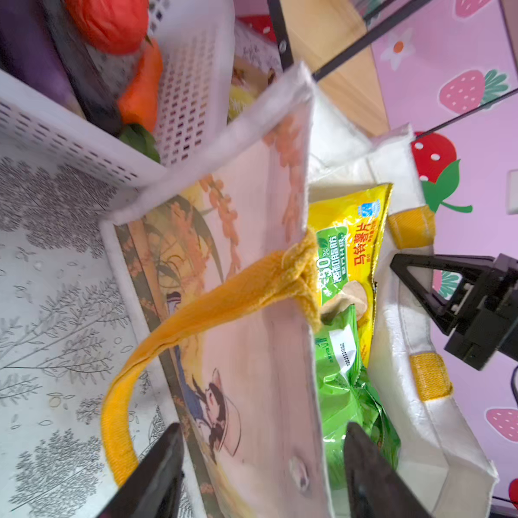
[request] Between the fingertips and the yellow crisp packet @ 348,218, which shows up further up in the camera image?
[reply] The yellow crisp packet @ 348,218
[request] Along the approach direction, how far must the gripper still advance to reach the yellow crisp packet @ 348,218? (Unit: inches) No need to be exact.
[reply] 6 inches
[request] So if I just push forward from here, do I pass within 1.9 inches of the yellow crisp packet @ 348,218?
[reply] No
